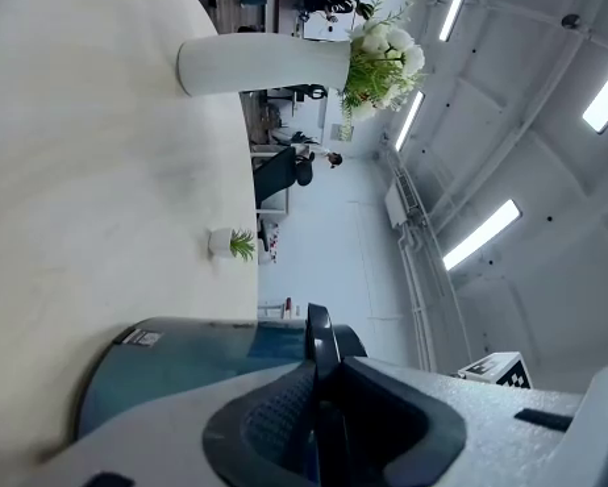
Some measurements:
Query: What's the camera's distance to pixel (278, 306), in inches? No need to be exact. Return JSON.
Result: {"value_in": 99}
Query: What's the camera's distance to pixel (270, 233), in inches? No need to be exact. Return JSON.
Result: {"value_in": 148}
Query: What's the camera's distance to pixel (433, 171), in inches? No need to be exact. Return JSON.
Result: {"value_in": 139}
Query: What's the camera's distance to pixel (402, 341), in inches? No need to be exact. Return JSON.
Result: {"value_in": 119}
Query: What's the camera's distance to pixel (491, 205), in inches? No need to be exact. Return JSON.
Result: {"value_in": 90}
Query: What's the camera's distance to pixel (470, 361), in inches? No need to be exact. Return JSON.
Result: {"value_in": 69}
